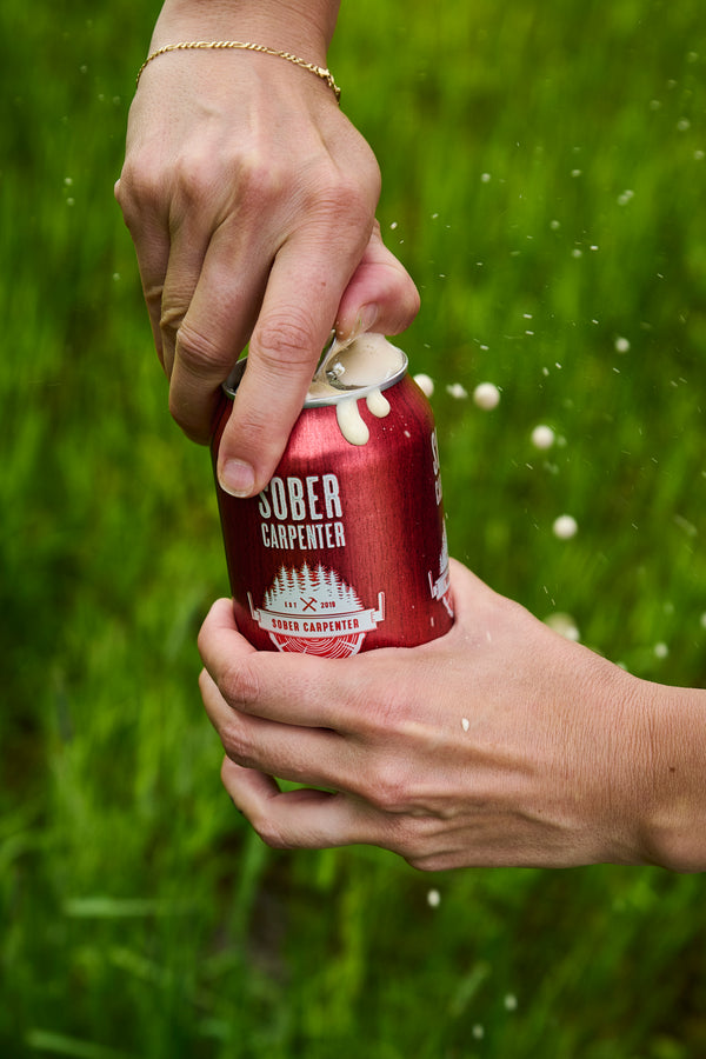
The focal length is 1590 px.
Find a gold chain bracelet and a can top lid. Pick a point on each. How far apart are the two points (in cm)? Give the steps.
Gold chain bracelet: pixel (246, 47), depth ≈ 46.4 cm
Can top lid: pixel (345, 371), depth ≈ 46.4 cm
Gap across the image ≈ 9.9 cm
Depth gap = 46.4 - 46.4 = 0.0 cm
Total distance = √(gap across the image² + depth gap²) = √(9.9² + 0.0²) = 9.9 cm
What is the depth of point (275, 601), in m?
0.450
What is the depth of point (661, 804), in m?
0.435
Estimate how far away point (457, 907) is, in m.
0.618
